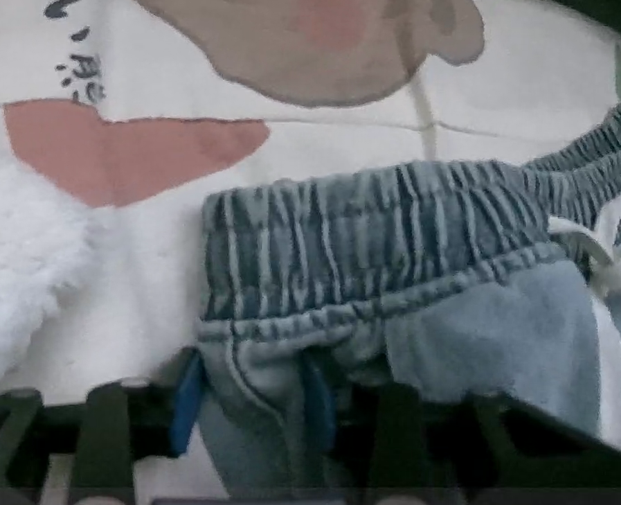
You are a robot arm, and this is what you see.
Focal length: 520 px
how far away is the spot at pixel (34, 188) from the camera in this shot
1) 4.6 inches 2) 2.5 inches

1) 4.6 inches

Depth check: which is nearer the camera, the spot at pixel (446, 137) or the spot at pixel (271, 350)?
1) the spot at pixel (271, 350) 2) the spot at pixel (446, 137)

1) the spot at pixel (271, 350)

Tell me the distance between the camera and the spot at pixel (273, 411).
1) 5.5 inches 2) 2.9 inches 3) 0.8 inches 4) 1.5 inches

1) 5.5 inches

Along the viewing direction, how far away is the spot at pixel (372, 246)?
1) 5.8 inches 2) 15.7 inches 3) 9.5 inches

1) 5.8 inches

From this vantage point, how far off is the spot at pixel (90, 184)?
1) 12.2 inches 2) 26.1 inches 3) 55.9 inches 4) 5.7 inches

4) 5.7 inches

Depth estimate for the spot at pixel (192, 476), please.
1) 5.3 inches 2) 2.9 inches 3) 1.6 inches 4) 9.7 inches

1) 5.3 inches

dist the spot at pixel (34, 188) to the spot at pixel (372, 246)?
1) 3.7 inches 2) 1.8 inches

1) 3.7 inches

The spot at pixel (271, 350) and the spot at pixel (273, 411): distance? Measure in inches.

0.7 inches

